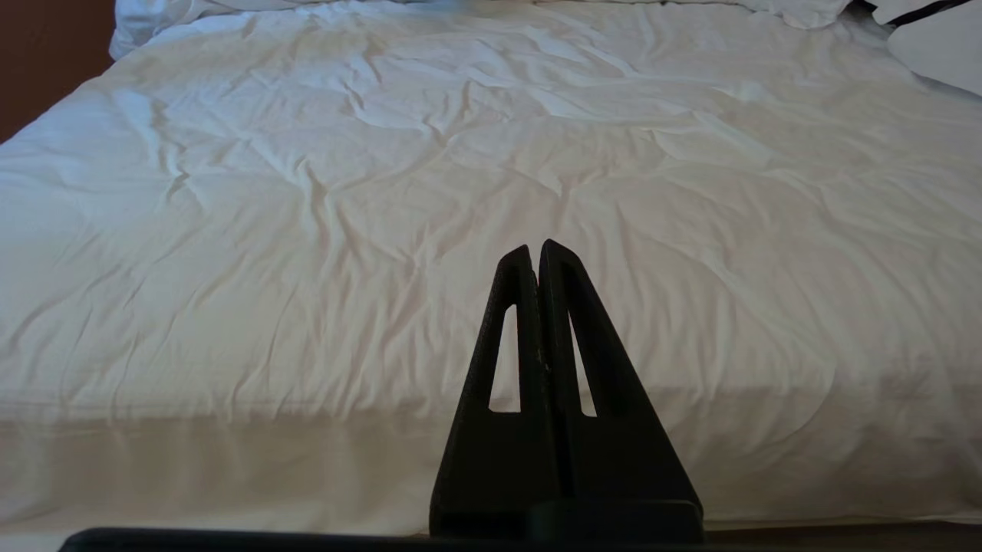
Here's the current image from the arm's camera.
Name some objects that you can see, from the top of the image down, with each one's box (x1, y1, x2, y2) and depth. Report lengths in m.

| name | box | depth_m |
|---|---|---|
| white pillow | [888, 0, 982, 95] | 0.778 |
| white comforter | [0, 2, 982, 542] | 0.516 |

